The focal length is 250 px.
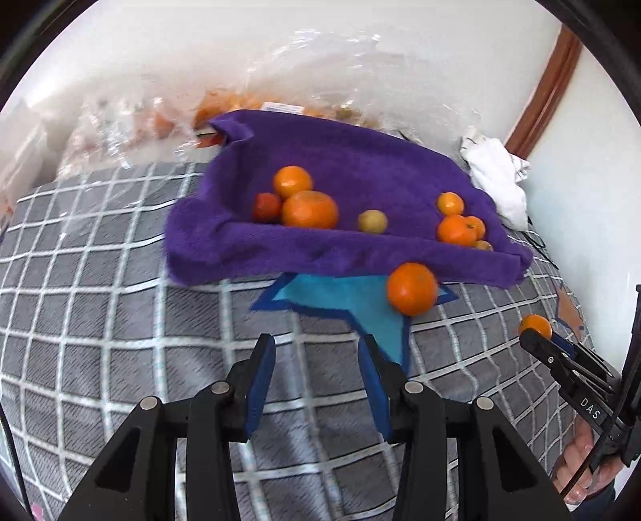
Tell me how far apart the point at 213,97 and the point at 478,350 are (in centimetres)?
44.2

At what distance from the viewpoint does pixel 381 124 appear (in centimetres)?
30.8

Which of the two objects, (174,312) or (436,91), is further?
(436,91)

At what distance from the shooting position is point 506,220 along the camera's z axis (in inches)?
12.37

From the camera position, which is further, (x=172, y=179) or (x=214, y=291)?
(x=172, y=179)

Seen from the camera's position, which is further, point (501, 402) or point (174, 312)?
point (501, 402)

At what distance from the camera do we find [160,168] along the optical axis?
189mm

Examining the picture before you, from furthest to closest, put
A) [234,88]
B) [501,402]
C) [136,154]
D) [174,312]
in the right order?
1. [234,88]
2. [136,154]
3. [501,402]
4. [174,312]

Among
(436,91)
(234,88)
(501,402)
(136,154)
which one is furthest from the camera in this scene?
(436,91)

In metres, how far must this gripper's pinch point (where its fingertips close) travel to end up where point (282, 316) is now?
0.030

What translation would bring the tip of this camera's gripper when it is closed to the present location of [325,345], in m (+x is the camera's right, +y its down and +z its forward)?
(0.005, 0.006, 0.016)

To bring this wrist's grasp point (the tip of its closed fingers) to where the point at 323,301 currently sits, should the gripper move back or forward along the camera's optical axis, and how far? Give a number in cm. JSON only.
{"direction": "forward", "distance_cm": 3.4}

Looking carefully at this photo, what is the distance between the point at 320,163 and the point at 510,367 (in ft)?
0.964

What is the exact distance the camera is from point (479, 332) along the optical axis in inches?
7.28

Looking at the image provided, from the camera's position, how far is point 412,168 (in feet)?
1.027

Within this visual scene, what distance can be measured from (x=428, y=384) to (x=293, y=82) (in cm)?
40.4

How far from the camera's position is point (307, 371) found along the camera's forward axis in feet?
0.439

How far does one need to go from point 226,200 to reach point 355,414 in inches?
6.40

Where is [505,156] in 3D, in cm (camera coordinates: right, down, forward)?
(34.4, -22.2, 30.8)

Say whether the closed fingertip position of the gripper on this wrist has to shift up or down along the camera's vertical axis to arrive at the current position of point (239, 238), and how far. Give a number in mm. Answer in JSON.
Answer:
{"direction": "up", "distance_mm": 57}

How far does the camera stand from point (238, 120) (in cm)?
22.2

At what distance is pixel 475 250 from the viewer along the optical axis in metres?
0.190

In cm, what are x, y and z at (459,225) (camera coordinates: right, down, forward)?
(13.9, -5.1, 20.7)

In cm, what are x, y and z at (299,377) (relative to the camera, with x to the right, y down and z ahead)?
(-1.0, 5.6, 13.0)

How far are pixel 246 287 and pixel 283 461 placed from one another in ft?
0.353

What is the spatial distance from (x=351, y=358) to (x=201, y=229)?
0.384 feet

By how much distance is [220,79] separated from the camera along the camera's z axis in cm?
25.5
